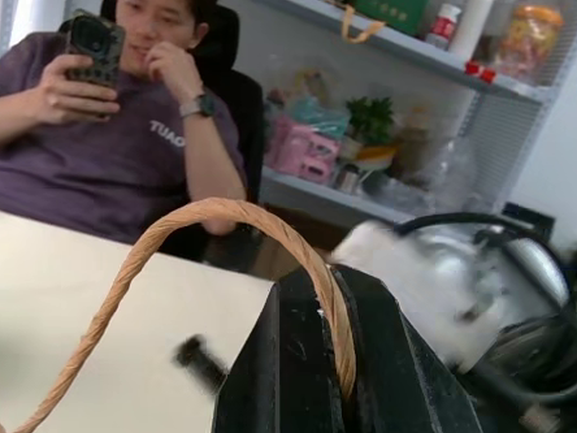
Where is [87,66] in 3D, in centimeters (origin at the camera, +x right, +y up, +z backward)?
(-30.6, 22.8, -78.3)

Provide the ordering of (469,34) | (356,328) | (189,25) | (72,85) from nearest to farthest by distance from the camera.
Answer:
1. (356,328)
2. (72,85)
3. (189,25)
4. (469,34)

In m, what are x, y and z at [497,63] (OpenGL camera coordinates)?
(0.592, 0.435, -1.503)

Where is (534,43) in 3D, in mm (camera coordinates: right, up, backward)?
(673, 473, -1452)

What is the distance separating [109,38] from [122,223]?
32.3 cm

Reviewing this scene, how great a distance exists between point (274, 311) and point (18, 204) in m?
0.919

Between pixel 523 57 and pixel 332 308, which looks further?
pixel 523 57

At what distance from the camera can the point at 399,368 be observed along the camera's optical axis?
6.5cm

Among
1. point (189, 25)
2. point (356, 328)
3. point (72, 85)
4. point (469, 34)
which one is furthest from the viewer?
point (469, 34)

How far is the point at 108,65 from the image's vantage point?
2.604ft

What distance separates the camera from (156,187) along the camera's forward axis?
97.0 centimetres

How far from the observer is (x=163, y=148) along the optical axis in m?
0.977

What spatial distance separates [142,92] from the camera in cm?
97.8

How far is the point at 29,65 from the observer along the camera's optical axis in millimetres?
950

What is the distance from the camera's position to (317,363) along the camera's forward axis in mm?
65

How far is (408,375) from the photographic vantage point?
0.210 ft

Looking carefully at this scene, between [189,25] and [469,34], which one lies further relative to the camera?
[469,34]

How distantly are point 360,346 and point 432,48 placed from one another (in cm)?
146.3

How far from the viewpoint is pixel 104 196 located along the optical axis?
91.6 cm

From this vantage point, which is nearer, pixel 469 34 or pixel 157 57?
pixel 157 57

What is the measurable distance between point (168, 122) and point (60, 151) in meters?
0.207

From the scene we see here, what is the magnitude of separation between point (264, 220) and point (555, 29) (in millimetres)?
1617

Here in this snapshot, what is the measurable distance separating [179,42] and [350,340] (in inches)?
40.24
